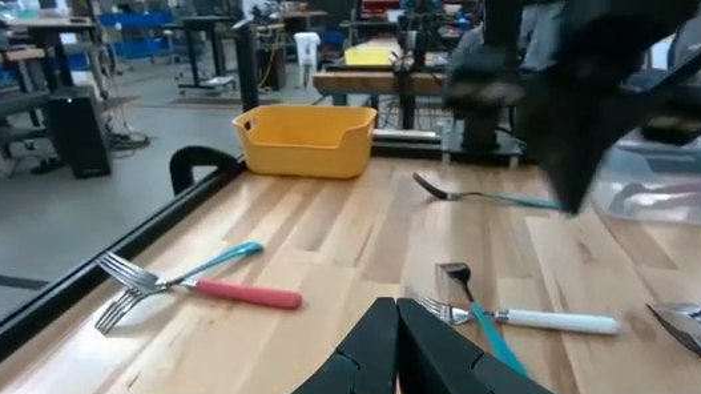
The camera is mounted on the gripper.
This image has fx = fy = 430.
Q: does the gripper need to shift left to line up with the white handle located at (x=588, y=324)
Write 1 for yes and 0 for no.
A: 0
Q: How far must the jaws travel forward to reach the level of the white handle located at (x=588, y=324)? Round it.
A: Estimated 20 centimetres.
